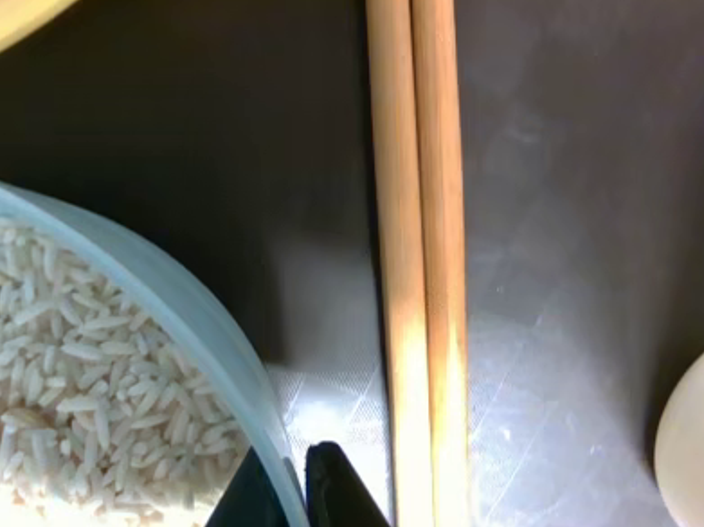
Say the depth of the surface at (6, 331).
About 9.0 cm from the camera.
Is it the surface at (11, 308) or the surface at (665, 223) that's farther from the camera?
My answer is the surface at (665, 223).
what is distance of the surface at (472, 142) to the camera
Estimated at 10.6 cm.
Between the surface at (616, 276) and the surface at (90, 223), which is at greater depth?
The surface at (616, 276), I'd say.
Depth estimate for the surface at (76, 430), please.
It's about 9.4 cm away.
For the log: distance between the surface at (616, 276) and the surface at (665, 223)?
I'd say 1.3 cm.
